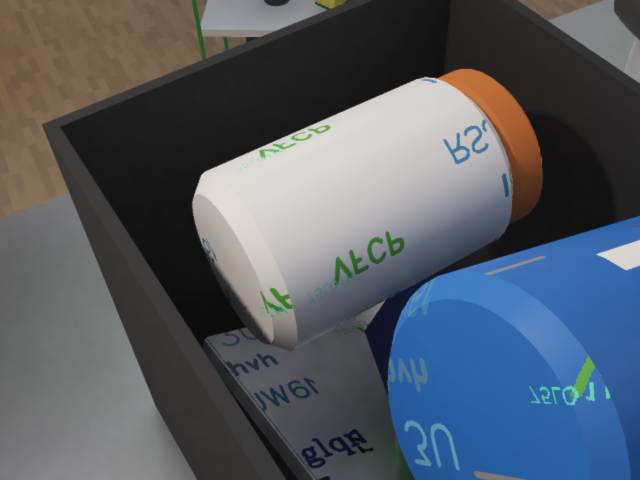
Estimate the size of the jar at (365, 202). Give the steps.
True span ≈ 13.3 cm
Opposite edges: (216, 277), (528, 121)
Apparent span = √((528 − 216)² + (277 − 121)²) = 349 px
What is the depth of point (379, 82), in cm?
38.1
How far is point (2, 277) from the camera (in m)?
0.533
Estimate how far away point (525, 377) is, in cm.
18.7
